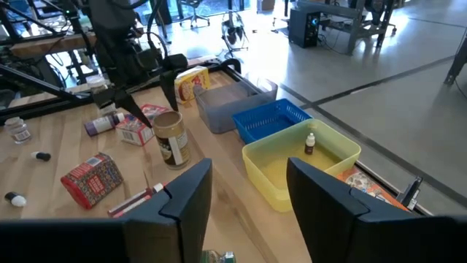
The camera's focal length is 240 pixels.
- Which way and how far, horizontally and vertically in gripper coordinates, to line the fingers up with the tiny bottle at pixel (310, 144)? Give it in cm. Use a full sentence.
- To line the gripper up with the tiny bottle at pixel (310, 144) in its own frame, it should move 14.9 cm to the right and 14.1 cm down.
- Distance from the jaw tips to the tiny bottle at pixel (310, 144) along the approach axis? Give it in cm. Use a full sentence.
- For the fingertips to be even with the tiny bottle at pixel (310, 144), the arm must advance 34.9 cm.
